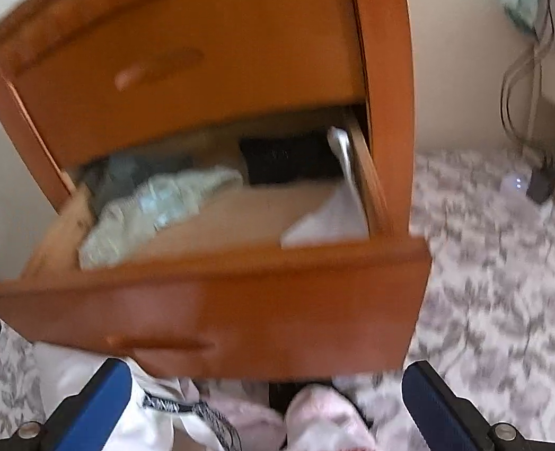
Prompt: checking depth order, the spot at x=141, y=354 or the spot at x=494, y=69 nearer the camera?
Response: The spot at x=141, y=354

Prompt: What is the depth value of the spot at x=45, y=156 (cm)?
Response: 33.1cm

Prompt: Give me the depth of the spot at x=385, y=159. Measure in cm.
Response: 32.7cm

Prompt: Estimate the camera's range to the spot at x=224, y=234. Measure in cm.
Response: 33.9cm

